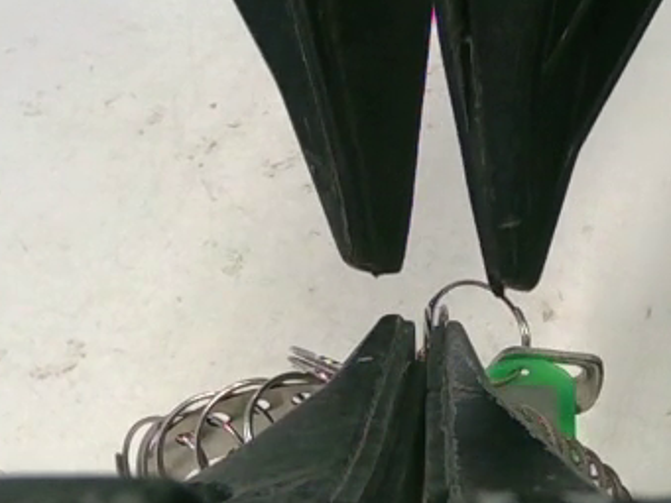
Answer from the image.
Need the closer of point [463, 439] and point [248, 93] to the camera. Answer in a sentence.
That would be point [463, 439].
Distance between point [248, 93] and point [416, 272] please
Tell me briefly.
Just about 201 mm.
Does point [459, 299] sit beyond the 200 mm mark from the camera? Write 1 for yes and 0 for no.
1
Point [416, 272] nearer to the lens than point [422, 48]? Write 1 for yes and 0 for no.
0
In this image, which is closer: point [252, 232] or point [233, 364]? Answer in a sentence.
The nearer one is point [233, 364].
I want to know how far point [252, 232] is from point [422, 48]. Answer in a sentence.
I get 278 mm.
